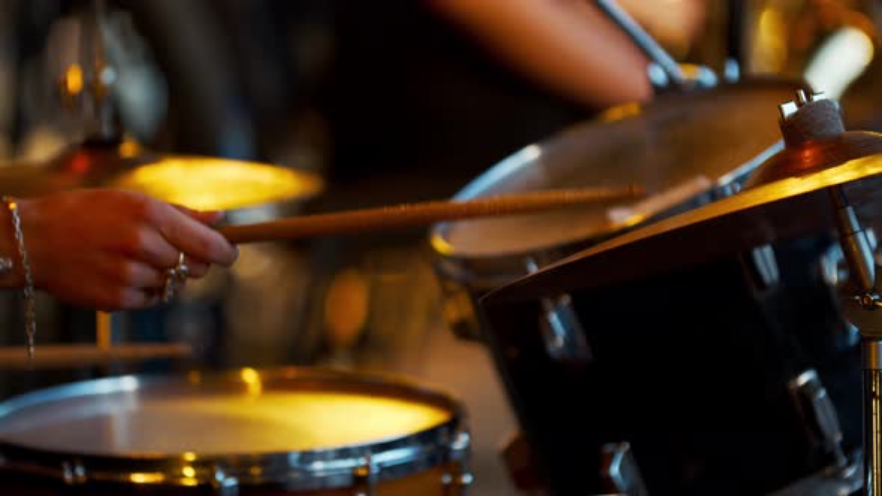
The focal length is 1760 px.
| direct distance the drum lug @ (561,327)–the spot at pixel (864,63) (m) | 0.7 |
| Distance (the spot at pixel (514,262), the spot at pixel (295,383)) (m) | 0.3 |
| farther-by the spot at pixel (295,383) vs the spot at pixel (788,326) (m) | 0.2 |
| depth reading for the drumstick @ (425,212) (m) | 1.1 |
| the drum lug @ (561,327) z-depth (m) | 1.2 |
